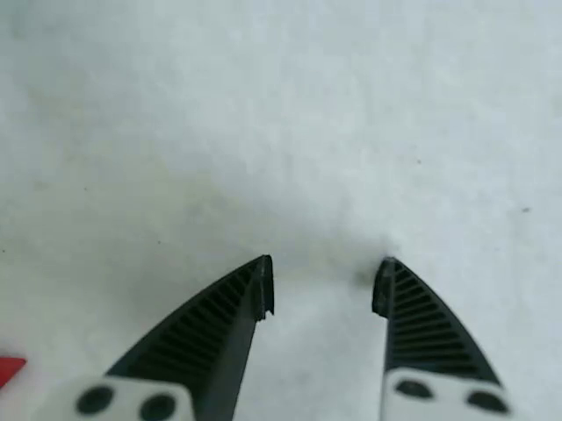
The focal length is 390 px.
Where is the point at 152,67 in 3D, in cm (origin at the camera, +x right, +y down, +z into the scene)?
(-3.6, -3.8, 10.5)

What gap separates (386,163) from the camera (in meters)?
0.110

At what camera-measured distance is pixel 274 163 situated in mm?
111

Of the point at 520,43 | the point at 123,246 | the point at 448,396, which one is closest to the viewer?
the point at 448,396

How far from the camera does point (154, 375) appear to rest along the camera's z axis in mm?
81

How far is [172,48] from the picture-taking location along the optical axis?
10.3cm

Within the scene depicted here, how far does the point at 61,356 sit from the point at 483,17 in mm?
163

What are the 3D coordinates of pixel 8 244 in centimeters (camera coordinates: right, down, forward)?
(-8.8, 1.0, 12.3)

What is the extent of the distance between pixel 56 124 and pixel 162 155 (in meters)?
0.030

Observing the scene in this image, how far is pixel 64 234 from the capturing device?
0.121 metres

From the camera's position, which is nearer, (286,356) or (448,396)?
(448,396)

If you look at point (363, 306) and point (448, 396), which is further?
point (363, 306)

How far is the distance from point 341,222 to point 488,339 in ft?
0.201

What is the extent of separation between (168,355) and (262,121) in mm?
63

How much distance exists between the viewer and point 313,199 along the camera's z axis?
0.374 feet

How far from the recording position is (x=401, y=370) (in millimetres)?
78

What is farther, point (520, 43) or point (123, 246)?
point (123, 246)

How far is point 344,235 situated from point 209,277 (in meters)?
0.044

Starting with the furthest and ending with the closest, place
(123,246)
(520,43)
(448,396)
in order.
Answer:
(123,246), (520,43), (448,396)

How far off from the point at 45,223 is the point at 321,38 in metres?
0.097

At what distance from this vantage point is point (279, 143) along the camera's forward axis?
10.9 centimetres

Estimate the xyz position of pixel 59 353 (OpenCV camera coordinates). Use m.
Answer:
(-0.079, 0.049, 0.135)

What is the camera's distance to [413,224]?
0.115 metres
